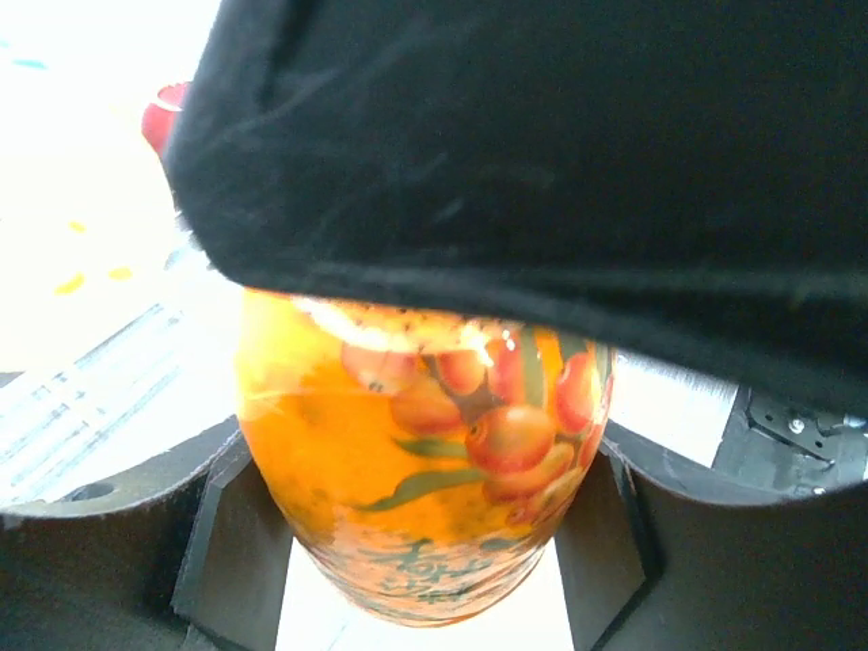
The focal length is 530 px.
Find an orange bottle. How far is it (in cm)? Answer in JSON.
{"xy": [423, 441], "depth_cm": 7.4}
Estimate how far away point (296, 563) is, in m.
0.345
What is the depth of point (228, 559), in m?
0.084
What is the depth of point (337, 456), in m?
0.077
